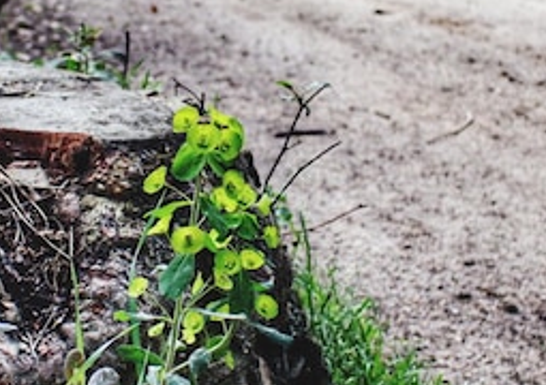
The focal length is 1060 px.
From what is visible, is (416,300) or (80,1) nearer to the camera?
(416,300)

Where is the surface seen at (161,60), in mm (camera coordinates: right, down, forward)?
(-665, -786, 6253)

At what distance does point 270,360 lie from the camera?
7.77ft

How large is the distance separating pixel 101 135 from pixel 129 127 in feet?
0.35

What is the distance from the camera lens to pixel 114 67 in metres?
5.41

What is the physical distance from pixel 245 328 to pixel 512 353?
1398 mm

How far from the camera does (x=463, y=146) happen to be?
4998 mm

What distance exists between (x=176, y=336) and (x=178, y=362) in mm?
249

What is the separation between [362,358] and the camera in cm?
304

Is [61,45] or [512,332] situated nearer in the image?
[512,332]

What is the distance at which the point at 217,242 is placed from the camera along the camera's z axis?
195 centimetres

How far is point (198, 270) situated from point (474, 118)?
3341 millimetres

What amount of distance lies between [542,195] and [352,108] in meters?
1.34

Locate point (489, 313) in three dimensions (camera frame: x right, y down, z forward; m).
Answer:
(0.72, 0.40, 3.63)

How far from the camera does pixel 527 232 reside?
4173mm

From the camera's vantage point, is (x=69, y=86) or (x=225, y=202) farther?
(x=69, y=86)

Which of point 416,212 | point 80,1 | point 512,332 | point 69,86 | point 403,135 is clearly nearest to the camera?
point 69,86

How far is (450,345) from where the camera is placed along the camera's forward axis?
3.45 m

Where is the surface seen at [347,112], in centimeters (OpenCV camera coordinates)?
(38, -41, 544)

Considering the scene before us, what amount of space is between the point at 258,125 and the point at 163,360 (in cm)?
333

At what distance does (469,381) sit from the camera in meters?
3.26

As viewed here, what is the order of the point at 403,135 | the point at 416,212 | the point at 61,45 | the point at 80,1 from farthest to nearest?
the point at 80,1
the point at 61,45
the point at 403,135
the point at 416,212

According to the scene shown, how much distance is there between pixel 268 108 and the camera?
5514 mm
